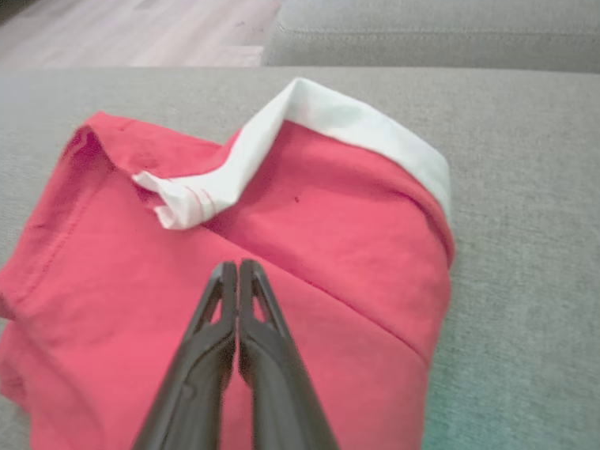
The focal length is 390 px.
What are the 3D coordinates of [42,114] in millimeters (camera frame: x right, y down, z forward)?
(-219, -96, 304)

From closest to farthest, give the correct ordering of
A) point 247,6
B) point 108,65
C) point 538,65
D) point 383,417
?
1. point 383,417
2. point 538,65
3. point 108,65
4. point 247,6

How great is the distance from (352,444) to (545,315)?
3.71 inches

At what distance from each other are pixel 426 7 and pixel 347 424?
42.8cm

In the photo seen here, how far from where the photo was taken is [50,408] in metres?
0.115

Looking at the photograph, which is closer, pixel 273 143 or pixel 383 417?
pixel 383 417

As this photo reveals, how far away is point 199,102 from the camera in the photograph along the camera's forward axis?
0.286 m

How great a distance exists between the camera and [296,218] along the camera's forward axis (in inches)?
5.59

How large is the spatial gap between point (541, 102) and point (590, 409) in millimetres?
180

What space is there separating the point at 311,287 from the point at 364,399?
0.035 m

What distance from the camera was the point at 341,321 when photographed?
0.117 m

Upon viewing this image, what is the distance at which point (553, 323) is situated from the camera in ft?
0.497

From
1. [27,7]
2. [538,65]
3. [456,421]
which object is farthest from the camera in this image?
[27,7]

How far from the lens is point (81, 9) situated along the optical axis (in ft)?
5.385

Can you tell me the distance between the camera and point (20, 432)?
135 mm

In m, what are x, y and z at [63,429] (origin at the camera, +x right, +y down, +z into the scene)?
(-0.076, 0.066, 0.112)

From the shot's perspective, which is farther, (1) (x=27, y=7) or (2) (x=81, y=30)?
(1) (x=27, y=7)

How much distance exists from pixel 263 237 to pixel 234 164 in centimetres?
3.0

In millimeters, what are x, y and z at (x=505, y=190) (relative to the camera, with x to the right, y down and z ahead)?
(93, -16, 196)

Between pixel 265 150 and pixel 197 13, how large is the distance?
1.508 meters

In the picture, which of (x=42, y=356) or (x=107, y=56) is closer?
(x=42, y=356)

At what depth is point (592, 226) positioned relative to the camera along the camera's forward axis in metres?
0.179

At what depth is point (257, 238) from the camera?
0.135 meters
